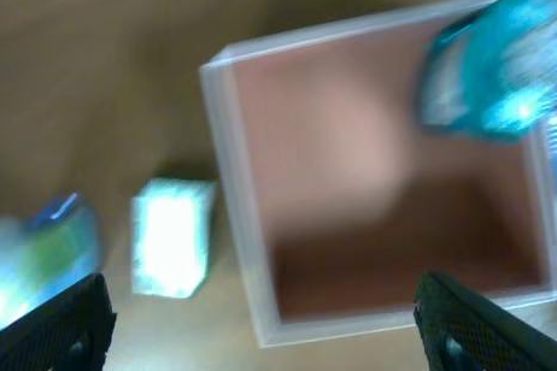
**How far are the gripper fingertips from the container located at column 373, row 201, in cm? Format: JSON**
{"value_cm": 25.6}

